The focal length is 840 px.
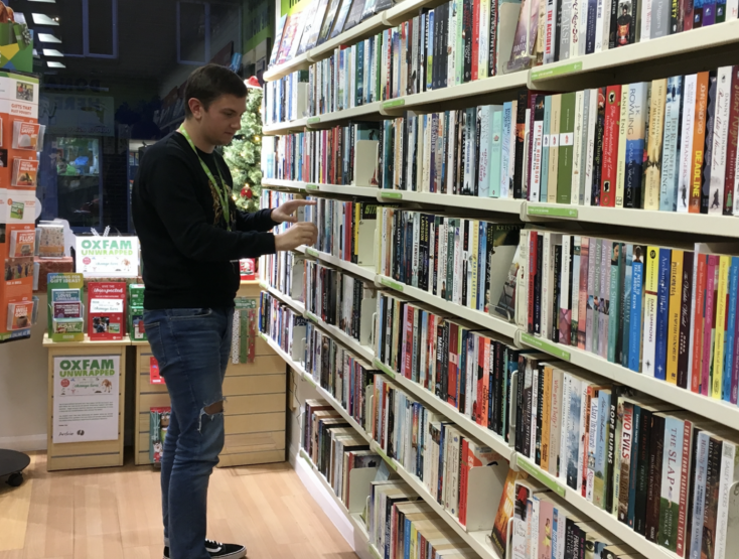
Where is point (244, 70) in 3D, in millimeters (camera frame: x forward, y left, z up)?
(5393, 799, 1338)

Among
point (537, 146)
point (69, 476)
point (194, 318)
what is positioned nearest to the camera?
point (537, 146)

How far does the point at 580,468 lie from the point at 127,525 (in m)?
2.66

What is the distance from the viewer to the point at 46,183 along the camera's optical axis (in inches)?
198

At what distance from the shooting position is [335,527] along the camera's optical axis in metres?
3.78

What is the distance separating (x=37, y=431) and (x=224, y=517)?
1583mm

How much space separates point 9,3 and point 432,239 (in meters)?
3.68

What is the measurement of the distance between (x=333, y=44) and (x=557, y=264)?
1.94 m

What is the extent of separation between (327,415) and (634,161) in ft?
8.06

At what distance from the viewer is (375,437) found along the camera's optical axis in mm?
3043

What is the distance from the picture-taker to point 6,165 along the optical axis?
160 inches

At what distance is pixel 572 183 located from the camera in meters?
1.74

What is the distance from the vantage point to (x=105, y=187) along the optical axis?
5.12 meters

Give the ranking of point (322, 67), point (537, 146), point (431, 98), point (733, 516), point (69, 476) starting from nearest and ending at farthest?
point (733, 516)
point (537, 146)
point (431, 98)
point (322, 67)
point (69, 476)

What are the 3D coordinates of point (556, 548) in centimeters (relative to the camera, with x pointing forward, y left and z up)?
(182, -41, -59)

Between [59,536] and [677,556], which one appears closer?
[677,556]

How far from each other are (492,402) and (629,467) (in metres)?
0.61

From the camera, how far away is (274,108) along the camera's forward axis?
4508 millimetres

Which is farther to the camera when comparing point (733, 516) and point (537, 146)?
point (537, 146)

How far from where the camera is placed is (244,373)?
15.2 ft

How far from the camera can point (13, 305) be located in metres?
4.14

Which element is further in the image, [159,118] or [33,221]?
[159,118]

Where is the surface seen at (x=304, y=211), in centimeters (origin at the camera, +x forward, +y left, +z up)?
(374, 29, 30)
